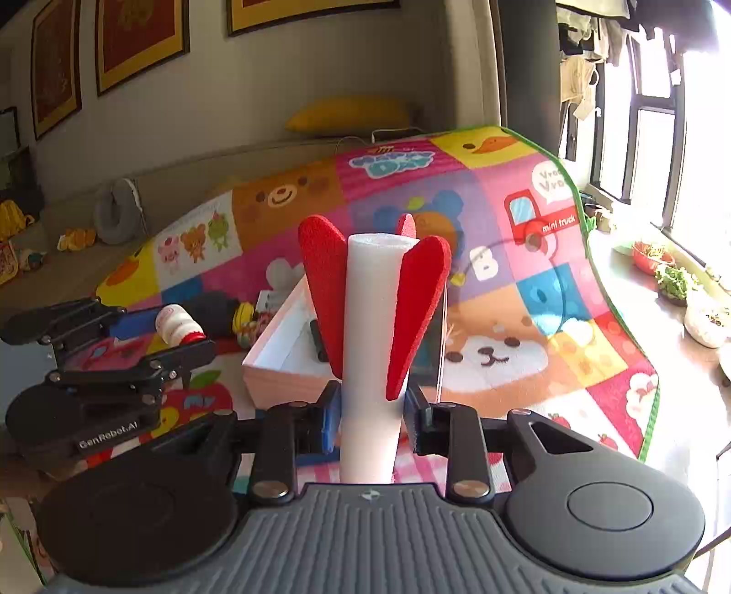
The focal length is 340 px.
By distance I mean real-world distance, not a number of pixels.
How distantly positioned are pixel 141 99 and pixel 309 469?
1814mm

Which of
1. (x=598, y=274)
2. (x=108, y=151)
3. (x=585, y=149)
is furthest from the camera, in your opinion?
(x=585, y=149)

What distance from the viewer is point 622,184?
2.288 m

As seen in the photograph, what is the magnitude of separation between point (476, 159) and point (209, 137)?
1.240 meters

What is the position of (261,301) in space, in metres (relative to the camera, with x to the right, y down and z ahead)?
(-0.169, -0.010, 0.512)

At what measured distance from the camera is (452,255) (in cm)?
47.8

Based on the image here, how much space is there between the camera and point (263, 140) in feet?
3.993

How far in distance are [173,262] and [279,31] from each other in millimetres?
1102

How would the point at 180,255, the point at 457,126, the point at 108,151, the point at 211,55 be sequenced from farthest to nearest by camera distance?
the point at 108,151 > the point at 211,55 > the point at 457,126 > the point at 180,255

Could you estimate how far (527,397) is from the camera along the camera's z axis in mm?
349

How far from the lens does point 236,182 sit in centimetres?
103.6

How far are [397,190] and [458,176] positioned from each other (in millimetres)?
95

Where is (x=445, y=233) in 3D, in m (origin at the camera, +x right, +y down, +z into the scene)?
(0.107, -0.105, 0.468)

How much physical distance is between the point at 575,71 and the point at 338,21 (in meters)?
0.941

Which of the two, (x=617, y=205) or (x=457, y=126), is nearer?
(x=457, y=126)

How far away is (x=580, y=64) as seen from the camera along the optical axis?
892mm

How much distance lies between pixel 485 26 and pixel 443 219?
0.441 m

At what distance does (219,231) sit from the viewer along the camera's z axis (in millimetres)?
551

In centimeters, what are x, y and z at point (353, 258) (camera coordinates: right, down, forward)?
(-0.5, -1.4, 10.0)

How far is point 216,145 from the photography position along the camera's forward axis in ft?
4.080

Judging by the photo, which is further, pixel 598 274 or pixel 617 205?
pixel 617 205

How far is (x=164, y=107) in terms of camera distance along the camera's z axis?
117.8 centimetres

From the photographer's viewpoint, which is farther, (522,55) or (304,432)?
(522,55)
